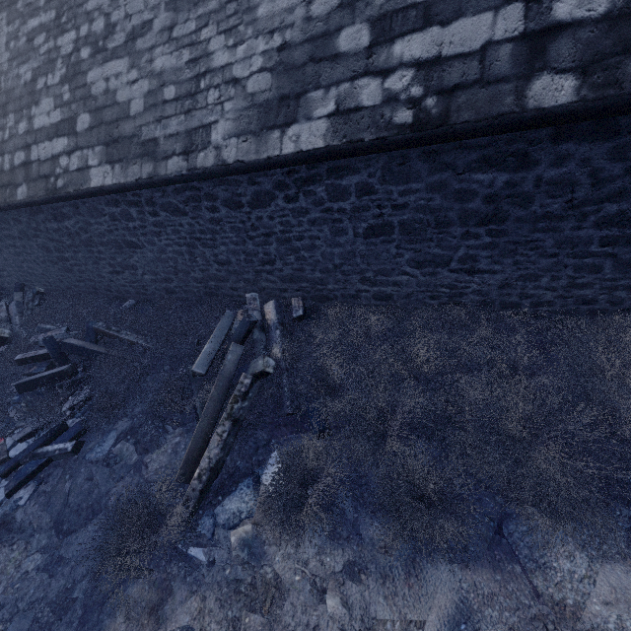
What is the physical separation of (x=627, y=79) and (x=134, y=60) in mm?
5780

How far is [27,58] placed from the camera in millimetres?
5695

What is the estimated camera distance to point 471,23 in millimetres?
2801

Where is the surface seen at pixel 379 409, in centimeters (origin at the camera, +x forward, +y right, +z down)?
(404, 81, 121)

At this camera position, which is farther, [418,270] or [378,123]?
[418,270]

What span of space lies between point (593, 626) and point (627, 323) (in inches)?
120

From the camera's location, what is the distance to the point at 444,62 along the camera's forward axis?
9.49 feet

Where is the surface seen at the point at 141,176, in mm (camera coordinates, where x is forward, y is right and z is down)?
(4457, -2458, -1957)

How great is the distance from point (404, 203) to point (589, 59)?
5.90ft

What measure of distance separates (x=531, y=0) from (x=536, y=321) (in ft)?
11.2

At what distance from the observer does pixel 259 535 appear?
3309 mm

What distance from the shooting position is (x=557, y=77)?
2.54 m

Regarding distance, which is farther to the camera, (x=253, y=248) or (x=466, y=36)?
(x=253, y=248)

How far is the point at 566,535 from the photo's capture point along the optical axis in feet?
9.45

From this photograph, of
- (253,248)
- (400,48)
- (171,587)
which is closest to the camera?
(400,48)

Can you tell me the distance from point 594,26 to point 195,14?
4.47 metres

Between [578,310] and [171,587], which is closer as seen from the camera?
[171,587]

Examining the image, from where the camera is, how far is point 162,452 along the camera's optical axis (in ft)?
14.9

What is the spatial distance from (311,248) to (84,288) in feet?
21.8

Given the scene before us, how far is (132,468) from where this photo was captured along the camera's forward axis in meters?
4.54

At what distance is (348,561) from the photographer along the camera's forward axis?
10.4 feet

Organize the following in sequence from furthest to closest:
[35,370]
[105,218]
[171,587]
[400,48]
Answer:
[35,370] > [105,218] > [171,587] > [400,48]

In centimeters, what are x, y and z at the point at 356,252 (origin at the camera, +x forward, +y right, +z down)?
(448, 58, -89)
